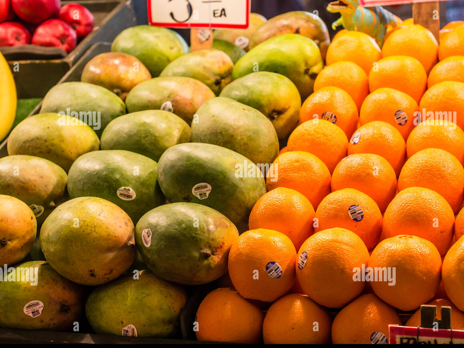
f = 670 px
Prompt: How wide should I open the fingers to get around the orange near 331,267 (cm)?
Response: Close to 8.1 centimetres.

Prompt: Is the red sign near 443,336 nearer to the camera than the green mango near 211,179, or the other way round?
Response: the red sign

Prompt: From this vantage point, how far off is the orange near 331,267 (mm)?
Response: Depth: 690 millimetres.

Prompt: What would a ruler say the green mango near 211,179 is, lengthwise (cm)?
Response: Somewhere around 12.9 centimetres.

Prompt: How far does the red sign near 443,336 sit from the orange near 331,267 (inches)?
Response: 5.1 inches

